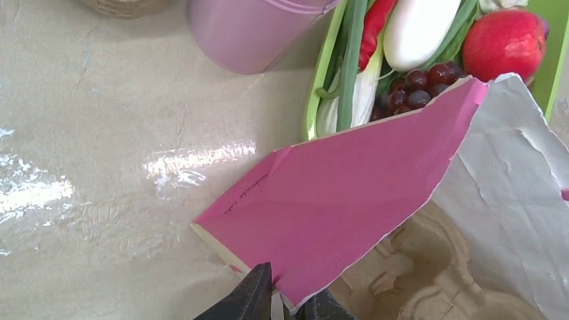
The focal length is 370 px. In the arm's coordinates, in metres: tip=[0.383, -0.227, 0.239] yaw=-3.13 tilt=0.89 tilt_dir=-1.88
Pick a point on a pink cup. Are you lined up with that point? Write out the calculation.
Pink cup: at (243, 23)
Where the gripper would land if it went straight down: (286, 272)
Offset right in the image: about 0.008 m (as if seen from straight overhead; perspective puts the point's pixel left of the landing spot)
Offset up in the image: about 0.161 m
Image right, in the arm's axes = (cos(yaw), sin(yaw)) = (cos(-3.13), sin(-3.13)) = (-1.000, -0.012)
Image up, in the arm's axes = (-sin(yaw), cos(yaw)) = (0.012, -1.000)
Move = offset right * image right + offset up * image up = 0.008 * (-1.000, -0.012) + 0.161 * (0.012, -1.000) = (-0.006, -0.161) m
Target = tip + move = (0.383, -0.227) + (-0.006, -0.161) = (0.377, -0.388) m
Distance to move = sqrt((-0.006)^2 + (-0.161)^2) = 0.161 m
Lined up (within 0.02 m)? 0.161 >= 0.02, so no
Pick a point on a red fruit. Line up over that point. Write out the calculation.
Red fruit: at (504, 41)
Where the gripper would land if it went straight down: (286, 272)
Offset right in the image: about 0.263 m
Offset up in the image: about 0.191 m
Image right, in the arm's axes = (cos(yaw), sin(yaw)) = (cos(-3.13), sin(-3.13)) = (-1.000, -0.012)
Image up, in the arm's axes = (-sin(yaw), cos(yaw)) = (0.012, -1.000)
Move = offset right * image right + offset up * image up = 0.263 * (-1.000, -0.012) + 0.191 * (0.012, -1.000) = (-0.261, -0.194) m
Target = tip + move = (0.383, -0.227) + (-0.261, -0.194) = (0.122, -0.421) m
Distance to move = sqrt((-0.261)^2 + (-0.194)^2) = 0.325 m
Lined up already (within 0.02 m)? 0.325 >= 0.02, so no
